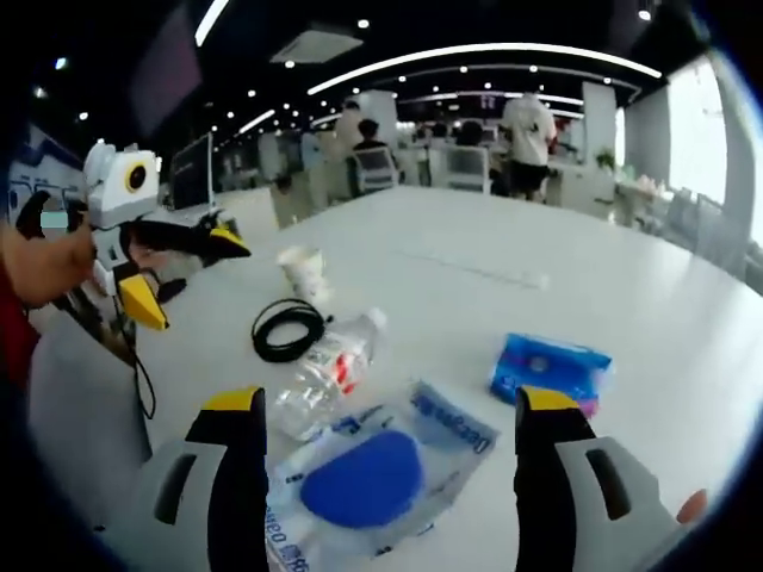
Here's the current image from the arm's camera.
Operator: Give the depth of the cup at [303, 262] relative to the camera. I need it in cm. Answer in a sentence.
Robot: The cup at [303, 262] has a depth from the camera of 35.8 cm.
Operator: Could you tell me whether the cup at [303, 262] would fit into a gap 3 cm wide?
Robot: No
